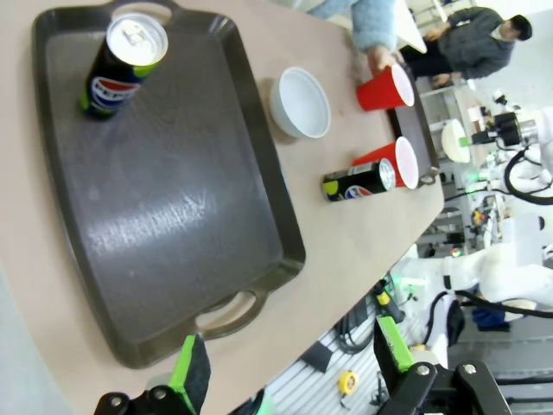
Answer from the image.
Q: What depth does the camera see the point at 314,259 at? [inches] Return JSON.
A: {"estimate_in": 19}
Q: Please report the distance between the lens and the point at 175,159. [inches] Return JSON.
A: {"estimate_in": 13}
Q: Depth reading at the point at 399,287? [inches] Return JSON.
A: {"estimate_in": 38}
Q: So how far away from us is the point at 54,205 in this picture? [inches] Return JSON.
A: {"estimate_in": 9}
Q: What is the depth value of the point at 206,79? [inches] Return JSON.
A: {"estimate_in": 15}
